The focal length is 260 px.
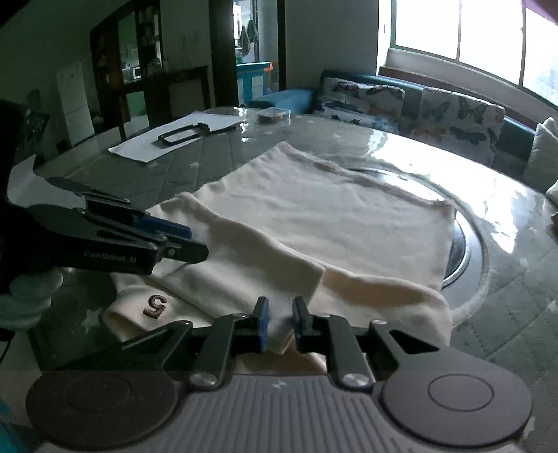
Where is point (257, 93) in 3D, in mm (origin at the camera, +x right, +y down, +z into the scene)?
(-284, -2021, 3134)

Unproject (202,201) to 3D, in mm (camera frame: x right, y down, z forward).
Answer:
(-85, -45, 281)

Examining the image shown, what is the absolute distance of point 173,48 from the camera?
212.3 cm

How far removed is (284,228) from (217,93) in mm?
2682

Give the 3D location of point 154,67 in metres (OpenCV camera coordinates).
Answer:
(-1.375, -1.935, 2.148)

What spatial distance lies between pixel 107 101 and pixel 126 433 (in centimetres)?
473.7

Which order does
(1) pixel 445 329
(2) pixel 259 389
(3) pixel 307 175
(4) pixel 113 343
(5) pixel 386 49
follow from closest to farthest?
(2) pixel 259 389 → (1) pixel 445 329 → (4) pixel 113 343 → (3) pixel 307 175 → (5) pixel 386 49

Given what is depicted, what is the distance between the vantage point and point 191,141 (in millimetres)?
476

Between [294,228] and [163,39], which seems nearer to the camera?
[294,228]

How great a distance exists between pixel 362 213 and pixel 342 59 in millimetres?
1911

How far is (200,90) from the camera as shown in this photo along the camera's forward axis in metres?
2.335

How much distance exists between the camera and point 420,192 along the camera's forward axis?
0.324 meters

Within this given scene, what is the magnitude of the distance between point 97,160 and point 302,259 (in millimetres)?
547

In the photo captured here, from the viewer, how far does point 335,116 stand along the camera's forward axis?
1.505 metres

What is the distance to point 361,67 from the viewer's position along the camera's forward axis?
155.4 centimetres

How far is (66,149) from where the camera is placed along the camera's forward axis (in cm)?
288.2

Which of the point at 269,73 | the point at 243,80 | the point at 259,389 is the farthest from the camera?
the point at 269,73

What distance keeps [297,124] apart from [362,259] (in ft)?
1.361

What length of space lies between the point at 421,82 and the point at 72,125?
4.519 metres

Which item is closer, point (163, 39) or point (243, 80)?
point (163, 39)

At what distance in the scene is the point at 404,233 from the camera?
25.4cm

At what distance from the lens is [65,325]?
16.8 centimetres

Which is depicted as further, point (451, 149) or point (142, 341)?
point (451, 149)
